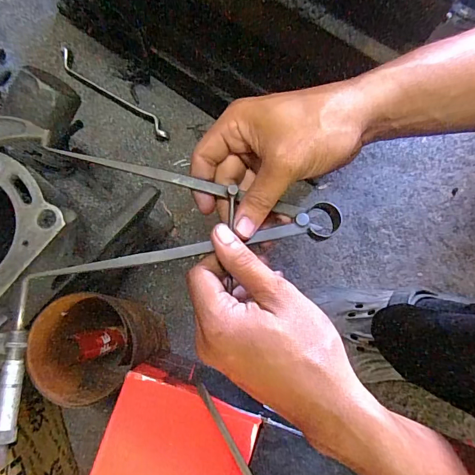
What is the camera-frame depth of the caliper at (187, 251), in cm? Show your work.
Edges: (28, 277), (340, 213)
Physical size across the view ≈ 22.9 cm
Size in the image = √((340 - 28)² + (277 - 213)²) = 318 px
Focal length ≈ 390 px
Distance = focal length × physical size / size in the image = 390 × 22.9 / 318 = 28.1 cm
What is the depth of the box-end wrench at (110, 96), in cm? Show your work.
Edges: (61, 56), (169, 139)
Physical size across the view ≈ 21.1 cm
Size in the image = √((169 - 61)² + (139 - 56)²) = 136 px
Distance = focal length × physical size / size in the image = 390 × 21.1 / 136 = 60.5 cm
